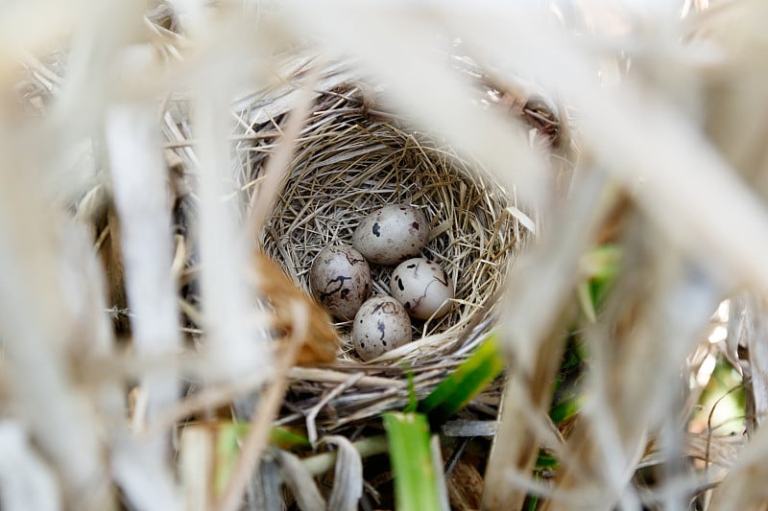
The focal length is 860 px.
sensor-to-egg shell at (392, 234) distance ... 222 mm.
d(the point at (193, 334), the cluster of eggs at (405, 281)) ... 88 mm.
sensor-to-cluster of eggs at (405, 281) distance ... 216 mm.
the point at (297, 237) observed depth ... 229 mm.
3D distance between the point at (409, 65) and the point at (738, 92) ... 35 mm.
the point at (738, 92) camera distance ... 89 mm.
